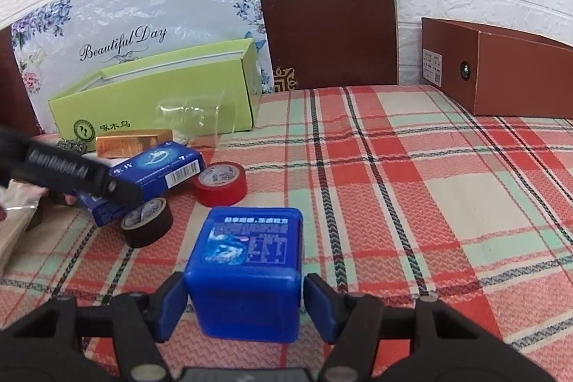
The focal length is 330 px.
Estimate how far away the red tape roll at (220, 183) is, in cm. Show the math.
Actual size ≈ 4.6 cm
Opposite edges: (193, 188), (246, 180)
Apparent size = √((246 − 193)² + (188 − 180)²) = 54 px
Depth = focal length × actual size ÷ apparent size = 330 × 4.6 ÷ 54 = 28.1 cm
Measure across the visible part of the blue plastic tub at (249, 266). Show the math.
Actual size ≈ 6.0 cm
Opposite edges: (240, 340), (245, 207)
Apparent size = √((245 − 240)² + (340 − 207)²) = 133 px
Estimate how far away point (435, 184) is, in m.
0.254
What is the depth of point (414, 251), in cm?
20.0
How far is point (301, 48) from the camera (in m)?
0.469
